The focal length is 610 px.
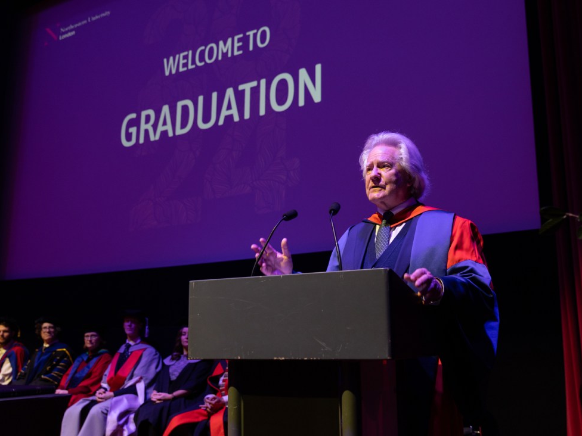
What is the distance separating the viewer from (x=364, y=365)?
1.44 meters

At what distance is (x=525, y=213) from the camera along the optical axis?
3.47 meters

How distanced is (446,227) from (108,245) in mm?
3754

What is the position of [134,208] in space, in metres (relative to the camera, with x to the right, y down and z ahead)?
(-1.30, -0.08, 5.03)

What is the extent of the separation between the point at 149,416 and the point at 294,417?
10.7 feet

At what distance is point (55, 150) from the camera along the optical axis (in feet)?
18.9

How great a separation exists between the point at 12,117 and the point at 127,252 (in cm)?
252

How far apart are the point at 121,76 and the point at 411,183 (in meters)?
3.87

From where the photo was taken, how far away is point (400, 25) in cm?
404

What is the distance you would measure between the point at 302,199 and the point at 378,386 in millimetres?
2841

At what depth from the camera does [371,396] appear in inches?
55.4

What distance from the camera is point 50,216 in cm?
563

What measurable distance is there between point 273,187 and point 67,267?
7.40 ft

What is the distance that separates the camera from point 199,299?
1568 millimetres

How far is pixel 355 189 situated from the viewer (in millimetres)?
3999

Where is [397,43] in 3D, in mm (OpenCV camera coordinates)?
(704, -1153, 4024)

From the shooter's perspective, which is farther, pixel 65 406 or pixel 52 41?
pixel 52 41

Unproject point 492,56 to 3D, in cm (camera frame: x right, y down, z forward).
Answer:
(122, -98, 368)

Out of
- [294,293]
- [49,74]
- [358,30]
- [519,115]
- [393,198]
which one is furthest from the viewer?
[49,74]

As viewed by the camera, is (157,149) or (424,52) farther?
(157,149)

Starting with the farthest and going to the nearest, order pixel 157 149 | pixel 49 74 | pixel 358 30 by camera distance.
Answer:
1. pixel 49 74
2. pixel 157 149
3. pixel 358 30

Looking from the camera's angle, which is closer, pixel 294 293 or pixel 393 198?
pixel 294 293

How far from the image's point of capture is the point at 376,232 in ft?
7.41
